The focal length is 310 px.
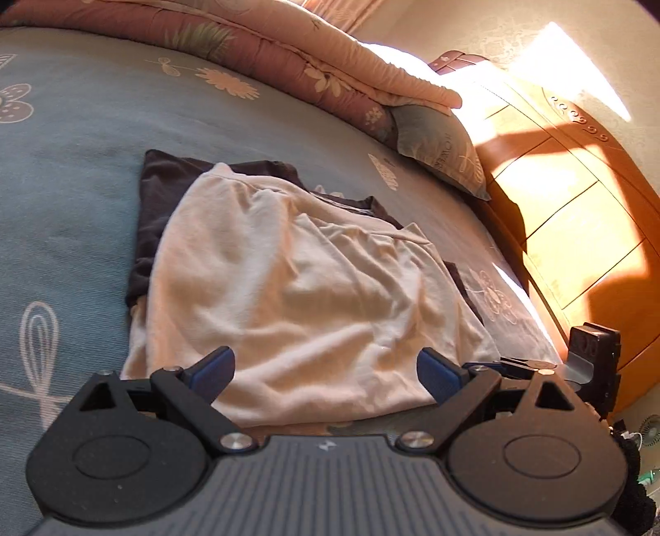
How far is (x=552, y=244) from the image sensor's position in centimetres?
77.5

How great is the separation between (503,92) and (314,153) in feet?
3.77

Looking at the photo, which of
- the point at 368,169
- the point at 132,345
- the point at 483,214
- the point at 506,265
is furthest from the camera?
the point at 483,214

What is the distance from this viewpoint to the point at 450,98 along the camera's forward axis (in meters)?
0.84

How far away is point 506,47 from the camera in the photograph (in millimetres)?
1075

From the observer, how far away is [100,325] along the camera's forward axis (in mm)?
146

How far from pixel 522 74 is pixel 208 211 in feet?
5.28

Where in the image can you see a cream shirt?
(305, 284)

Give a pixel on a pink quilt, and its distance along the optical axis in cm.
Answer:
(288, 54), 63.5 cm

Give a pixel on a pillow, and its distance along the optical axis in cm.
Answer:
(441, 152), 82.5 cm

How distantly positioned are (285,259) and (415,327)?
0.442 feet

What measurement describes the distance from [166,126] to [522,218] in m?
1.02

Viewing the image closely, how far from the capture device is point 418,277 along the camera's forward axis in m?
0.32

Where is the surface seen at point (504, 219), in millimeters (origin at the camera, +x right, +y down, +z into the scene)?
(612, -205, 922)

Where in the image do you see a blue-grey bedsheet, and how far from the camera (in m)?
[69,185], 0.179 m

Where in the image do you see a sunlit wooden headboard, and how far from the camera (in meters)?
[578,215], 0.719 meters

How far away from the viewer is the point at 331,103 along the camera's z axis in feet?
2.42

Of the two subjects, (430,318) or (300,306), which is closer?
(300,306)

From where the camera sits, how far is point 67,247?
0.16 m

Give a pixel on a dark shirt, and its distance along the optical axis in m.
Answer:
(154, 215), 0.206 m

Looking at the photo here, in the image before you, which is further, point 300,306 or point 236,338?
point 300,306

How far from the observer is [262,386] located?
165mm

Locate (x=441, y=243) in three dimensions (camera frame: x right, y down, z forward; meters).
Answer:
(0.224, -0.070, 0.571)
